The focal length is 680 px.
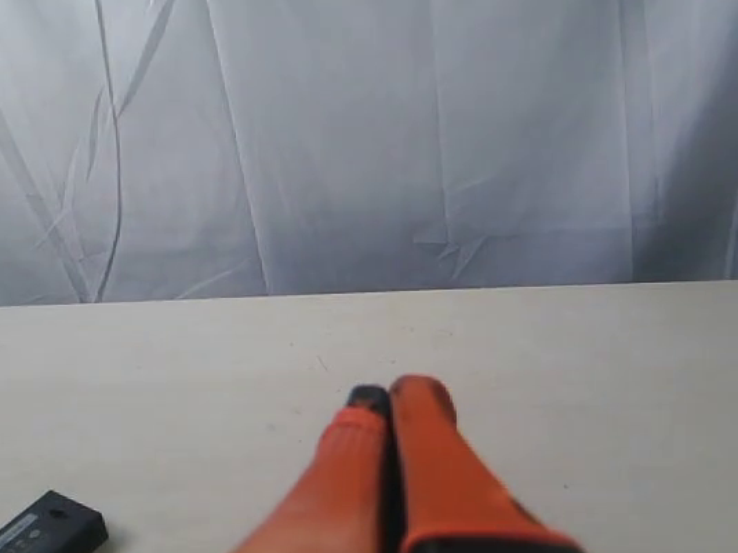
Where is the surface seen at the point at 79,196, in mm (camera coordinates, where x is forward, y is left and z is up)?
(883, 371, 103)

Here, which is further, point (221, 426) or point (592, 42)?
point (592, 42)

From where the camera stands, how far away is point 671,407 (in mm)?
543

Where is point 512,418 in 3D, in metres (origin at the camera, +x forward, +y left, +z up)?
(0.549, -0.115, -0.114)

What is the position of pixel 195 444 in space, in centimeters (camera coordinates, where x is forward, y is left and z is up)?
(55.9, 14.0, -13.5)

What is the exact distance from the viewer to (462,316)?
0.69m

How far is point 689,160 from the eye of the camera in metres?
0.76

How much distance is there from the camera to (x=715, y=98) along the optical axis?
72.6 cm

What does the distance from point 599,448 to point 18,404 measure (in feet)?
1.65

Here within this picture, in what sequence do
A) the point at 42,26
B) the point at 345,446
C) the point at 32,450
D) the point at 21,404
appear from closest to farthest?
the point at 345,446 < the point at 32,450 < the point at 21,404 < the point at 42,26

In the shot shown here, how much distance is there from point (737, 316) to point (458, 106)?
1.180ft

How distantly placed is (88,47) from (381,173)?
1.196 feet

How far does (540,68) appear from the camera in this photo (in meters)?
0.73

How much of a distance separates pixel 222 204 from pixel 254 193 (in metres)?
0.05

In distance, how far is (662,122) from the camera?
744 millimetres

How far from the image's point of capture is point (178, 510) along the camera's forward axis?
49.7cm

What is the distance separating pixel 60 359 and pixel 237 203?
27.7cm

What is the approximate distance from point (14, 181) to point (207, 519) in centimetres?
59.9

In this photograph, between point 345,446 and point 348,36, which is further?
point 348,36

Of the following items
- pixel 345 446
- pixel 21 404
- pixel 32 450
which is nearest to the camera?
pixel 345 446

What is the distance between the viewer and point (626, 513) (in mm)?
456

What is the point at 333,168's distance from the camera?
0.82 m
